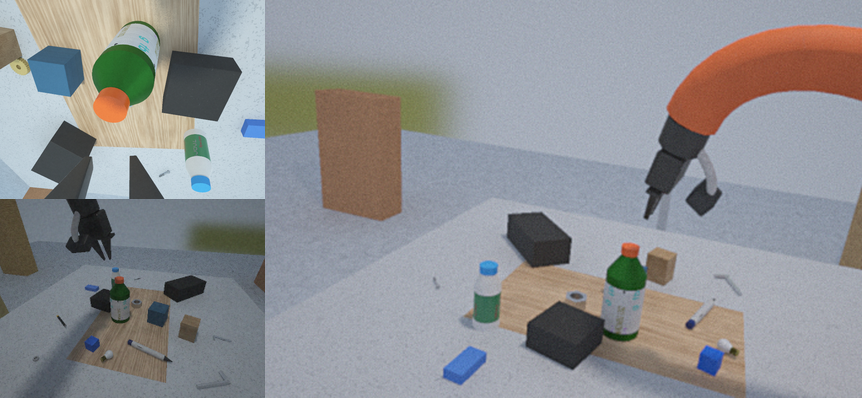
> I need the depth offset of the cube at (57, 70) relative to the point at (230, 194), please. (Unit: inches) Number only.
-8.8
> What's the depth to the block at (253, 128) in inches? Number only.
12.3
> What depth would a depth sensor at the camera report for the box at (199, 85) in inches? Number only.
9.8
